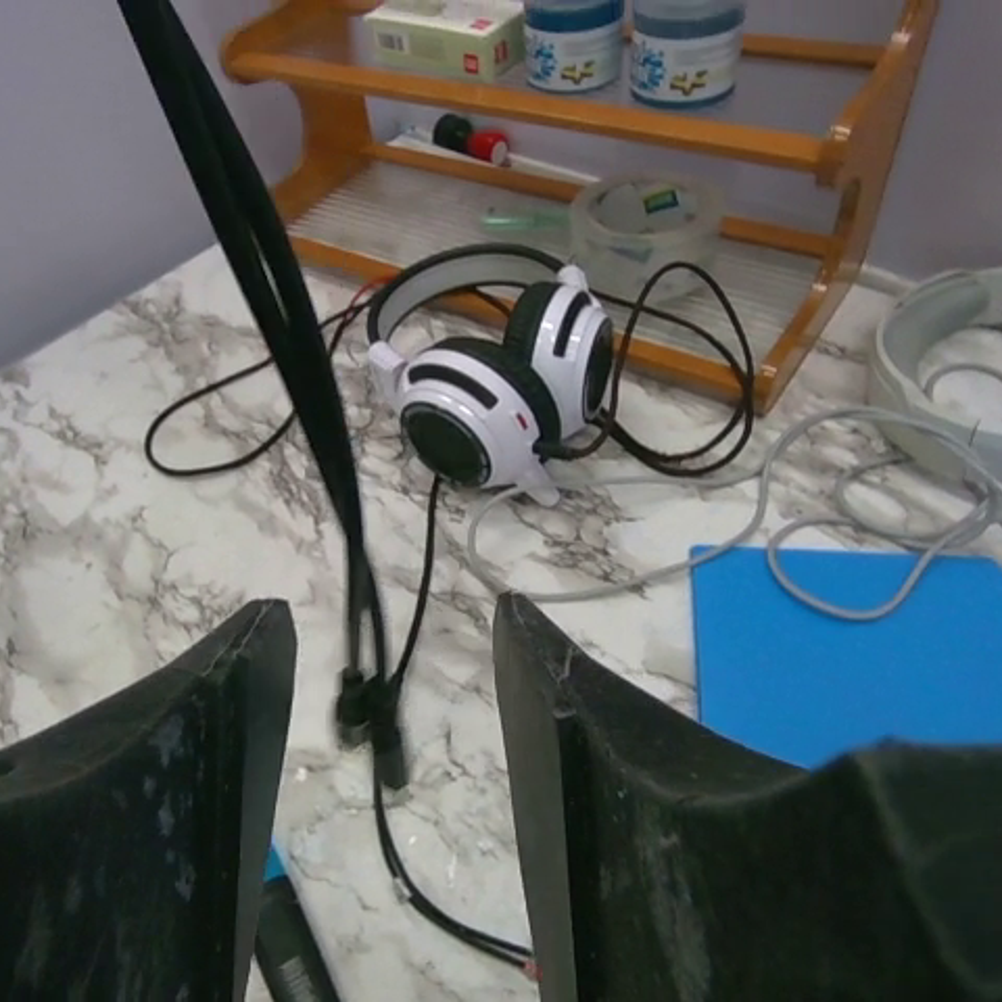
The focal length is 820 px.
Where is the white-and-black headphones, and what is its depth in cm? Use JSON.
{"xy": [485, 408], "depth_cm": 46.1}
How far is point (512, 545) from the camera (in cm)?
49.7
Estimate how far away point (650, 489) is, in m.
0.509
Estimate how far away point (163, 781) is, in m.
0.083
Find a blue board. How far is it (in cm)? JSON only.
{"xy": [806, 687], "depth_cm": 39.9}
